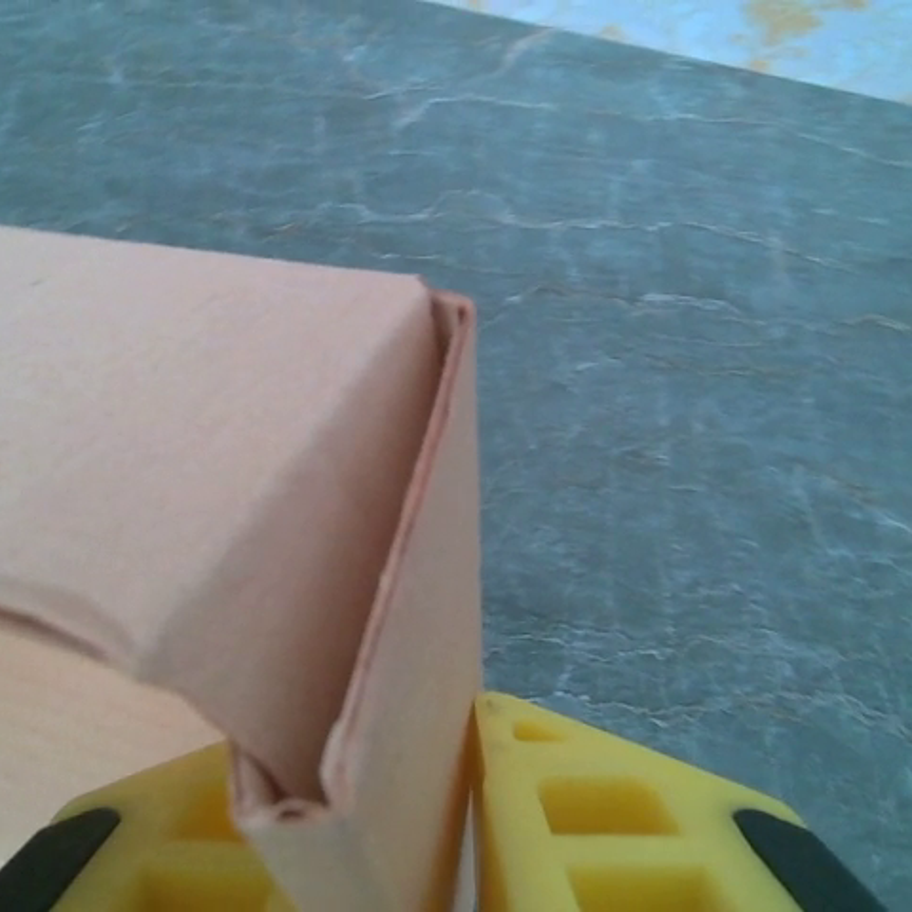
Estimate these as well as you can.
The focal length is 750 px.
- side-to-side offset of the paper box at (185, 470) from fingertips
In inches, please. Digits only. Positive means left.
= 0.7
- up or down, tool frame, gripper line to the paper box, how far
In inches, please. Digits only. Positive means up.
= 1.8
